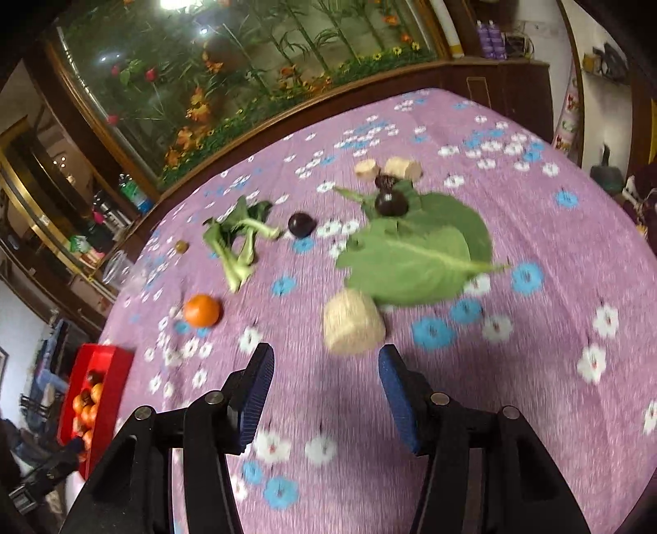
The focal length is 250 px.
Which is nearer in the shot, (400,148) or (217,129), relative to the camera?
(400,148)

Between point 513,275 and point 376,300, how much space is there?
3.97 inches

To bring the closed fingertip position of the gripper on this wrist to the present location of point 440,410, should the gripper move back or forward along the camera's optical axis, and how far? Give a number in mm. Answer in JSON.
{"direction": "back", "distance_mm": 60}

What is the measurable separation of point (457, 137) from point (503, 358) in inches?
11.26

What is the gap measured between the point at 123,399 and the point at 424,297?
0.39m

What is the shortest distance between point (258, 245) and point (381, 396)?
0.716 feet

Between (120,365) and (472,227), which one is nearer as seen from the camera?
(472,227)

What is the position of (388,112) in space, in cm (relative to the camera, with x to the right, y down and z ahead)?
(12.6, -33.4, 40.1)

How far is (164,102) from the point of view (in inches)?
34.56

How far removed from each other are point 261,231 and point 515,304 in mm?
267

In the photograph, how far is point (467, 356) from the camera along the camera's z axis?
0.408 ft

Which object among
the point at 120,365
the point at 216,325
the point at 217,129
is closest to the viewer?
the point at 216,325

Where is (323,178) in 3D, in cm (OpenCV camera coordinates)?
(-0.2, -14.5, 32.8)

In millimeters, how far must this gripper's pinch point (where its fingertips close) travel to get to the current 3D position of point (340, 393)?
37

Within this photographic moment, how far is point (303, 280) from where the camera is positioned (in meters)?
0.22

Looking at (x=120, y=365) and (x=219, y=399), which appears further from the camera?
(x=120, y=365)

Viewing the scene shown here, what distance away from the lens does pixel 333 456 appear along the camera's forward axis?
12.2 cm

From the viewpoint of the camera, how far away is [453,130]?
10.66 inches

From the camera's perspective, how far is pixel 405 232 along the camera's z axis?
0.19 meters

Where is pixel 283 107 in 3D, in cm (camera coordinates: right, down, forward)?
(-20.2, -86.7, 100.9)

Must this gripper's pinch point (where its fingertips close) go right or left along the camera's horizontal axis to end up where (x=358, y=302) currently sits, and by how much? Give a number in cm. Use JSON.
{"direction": "right", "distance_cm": 1.9}

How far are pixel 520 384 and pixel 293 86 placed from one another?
1339 millimetres

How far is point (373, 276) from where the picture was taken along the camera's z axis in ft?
0.60

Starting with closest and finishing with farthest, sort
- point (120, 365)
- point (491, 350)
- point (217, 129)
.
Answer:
point (491, 350)
point (120, 365)
point (217, 129)

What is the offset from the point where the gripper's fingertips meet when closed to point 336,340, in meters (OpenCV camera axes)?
(0.006, -0.004, 0.013)

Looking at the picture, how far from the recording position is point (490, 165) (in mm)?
201

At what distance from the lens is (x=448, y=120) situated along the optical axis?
293mm
